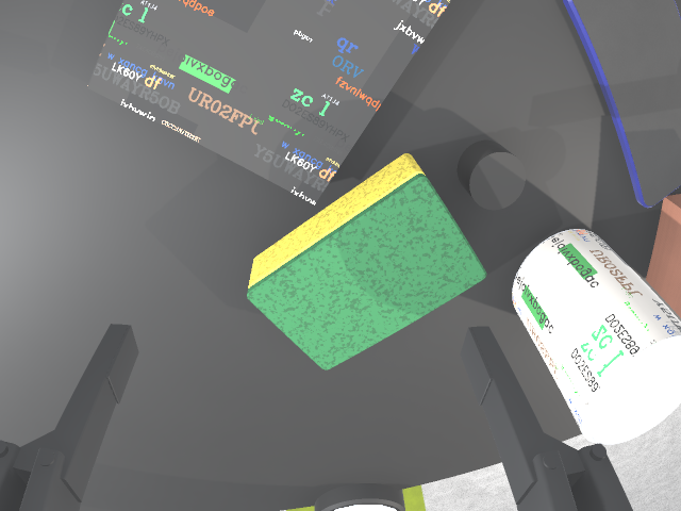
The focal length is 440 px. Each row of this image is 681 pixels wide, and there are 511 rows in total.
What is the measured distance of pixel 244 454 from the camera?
0.341 metres

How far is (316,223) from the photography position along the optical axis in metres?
0.223

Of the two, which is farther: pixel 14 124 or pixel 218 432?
pixel 218 432

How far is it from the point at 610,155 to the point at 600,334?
0.112 meters

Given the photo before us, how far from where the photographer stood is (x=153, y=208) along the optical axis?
0.225 metres

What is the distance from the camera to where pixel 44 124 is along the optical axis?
19.3 cm

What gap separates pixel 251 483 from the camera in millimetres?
367

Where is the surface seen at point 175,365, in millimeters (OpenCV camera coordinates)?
(-113, 76, 284)

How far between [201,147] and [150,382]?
0.182 metres

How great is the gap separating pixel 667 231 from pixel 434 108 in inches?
7.28

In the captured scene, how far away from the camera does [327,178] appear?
20.6 cm

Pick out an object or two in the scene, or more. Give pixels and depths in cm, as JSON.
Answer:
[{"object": "phone", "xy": [647, 89], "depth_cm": 19.7}, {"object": "can", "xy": [604, 336], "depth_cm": 17.8}, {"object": "sponge", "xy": [365, 266], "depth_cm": 20.9}]

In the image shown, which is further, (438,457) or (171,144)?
(438,457)

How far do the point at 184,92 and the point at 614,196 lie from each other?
25.0 cm

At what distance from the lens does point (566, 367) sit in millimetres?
196

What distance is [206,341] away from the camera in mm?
274

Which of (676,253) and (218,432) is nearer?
(676,253)

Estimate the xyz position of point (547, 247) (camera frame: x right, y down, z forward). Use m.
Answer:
(0.122, -0.005, 0.242)
